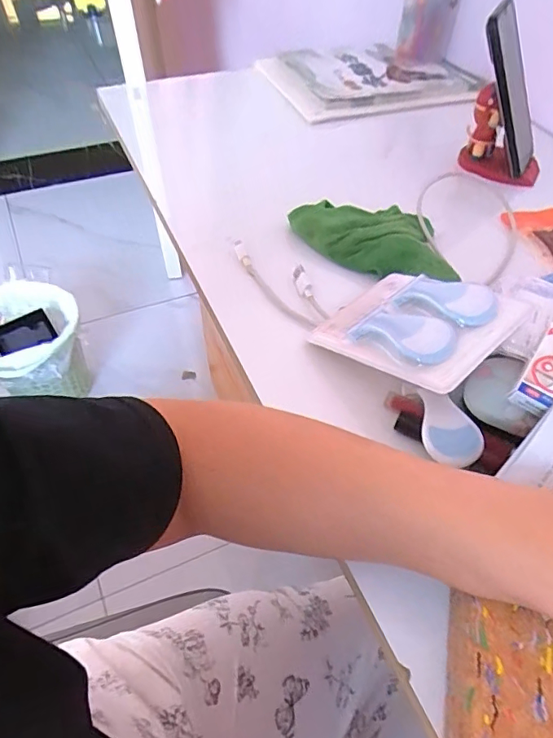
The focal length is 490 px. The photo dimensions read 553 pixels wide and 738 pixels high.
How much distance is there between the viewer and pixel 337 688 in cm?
47.4

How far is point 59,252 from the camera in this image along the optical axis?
1549 mm

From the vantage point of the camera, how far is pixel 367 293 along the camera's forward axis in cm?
42.5

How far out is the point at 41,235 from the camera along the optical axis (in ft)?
5.203

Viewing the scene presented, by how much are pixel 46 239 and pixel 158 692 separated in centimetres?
148.5

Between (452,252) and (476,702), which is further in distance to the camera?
(452,252)

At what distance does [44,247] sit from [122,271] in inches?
10.54

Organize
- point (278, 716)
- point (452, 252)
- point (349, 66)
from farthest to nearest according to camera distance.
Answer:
point (349, 66)
point (452, 252)
point (278, 716)

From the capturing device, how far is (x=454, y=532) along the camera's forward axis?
0.721 ft

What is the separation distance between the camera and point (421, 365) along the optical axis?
319 millimetres

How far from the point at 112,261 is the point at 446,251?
3.824ft

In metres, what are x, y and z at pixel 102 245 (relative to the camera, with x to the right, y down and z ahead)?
(-0.528, -0.370, 1.558)

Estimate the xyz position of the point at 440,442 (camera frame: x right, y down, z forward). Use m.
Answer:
(0.109, 0.050, 0.319)

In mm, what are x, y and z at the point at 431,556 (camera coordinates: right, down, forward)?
(75, 91, 228)

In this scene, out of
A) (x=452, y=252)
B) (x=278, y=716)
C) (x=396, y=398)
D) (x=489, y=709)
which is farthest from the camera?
(x=452, y=252)

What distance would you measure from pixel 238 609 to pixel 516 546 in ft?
1.185

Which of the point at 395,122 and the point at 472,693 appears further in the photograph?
the point at 395,122

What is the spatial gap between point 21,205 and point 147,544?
1.727 meters

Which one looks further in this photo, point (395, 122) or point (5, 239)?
point (5, 239)

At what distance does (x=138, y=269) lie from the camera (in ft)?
4.984

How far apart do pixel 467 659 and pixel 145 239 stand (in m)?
1.485

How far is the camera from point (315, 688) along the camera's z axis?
461mm

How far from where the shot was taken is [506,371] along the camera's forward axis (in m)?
0.335
